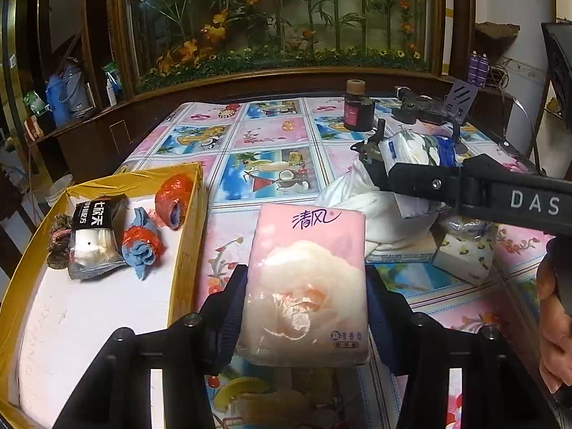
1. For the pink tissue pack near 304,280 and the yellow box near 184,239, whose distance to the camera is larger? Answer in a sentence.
The yellow box is further away.
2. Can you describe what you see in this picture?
A black gripper is at work over a table with a colourful patterned cover, with a yellow-edged box of small items on the left and assorted clutter, including a white plastic bag and a dark bottle, towards the back.
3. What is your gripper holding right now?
A pink and white tissue pack.
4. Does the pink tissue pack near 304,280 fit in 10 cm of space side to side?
yes
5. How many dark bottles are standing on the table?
There is one dark bottle standing on the table.
